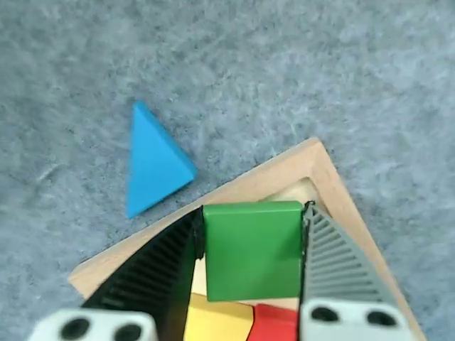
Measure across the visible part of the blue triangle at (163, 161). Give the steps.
Real size ≈ 2.4 cm
Edge pixels: (129, 159), (193, 163)
Apparent size = sqrt((193 - 129)^2 + (163 - 159)^2) = 64 px
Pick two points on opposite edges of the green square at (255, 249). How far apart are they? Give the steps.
Real size ≈ 3.9 cm
Edge pixels: (253, 202), (258, 299)
Apparent size = sqrt((258 - 253)^2 + (299 - 202)^2) = 97 px
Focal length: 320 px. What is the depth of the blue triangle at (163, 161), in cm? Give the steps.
Distance from the camera = focal length * real size / apparent size = 320 * 2.4 / 64 = 12.0 cm
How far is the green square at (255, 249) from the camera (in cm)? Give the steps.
Distance from the camera = focal length * real size / apparent size = 320 * 3.9 / 97 = 12.9 cm
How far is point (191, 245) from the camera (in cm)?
11.2
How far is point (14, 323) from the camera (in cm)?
16.3
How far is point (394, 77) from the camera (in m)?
0.112
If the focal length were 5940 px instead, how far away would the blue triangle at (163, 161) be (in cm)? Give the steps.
Distance from the camera = focal length * real size / apparent size = 5940 * 2.4 / 64 = 222.8 cm
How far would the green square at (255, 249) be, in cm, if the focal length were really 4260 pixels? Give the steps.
Distance from the camera = focal length * real size / apparent size = 4260 * 3.9 / 97 = 171.3 cm
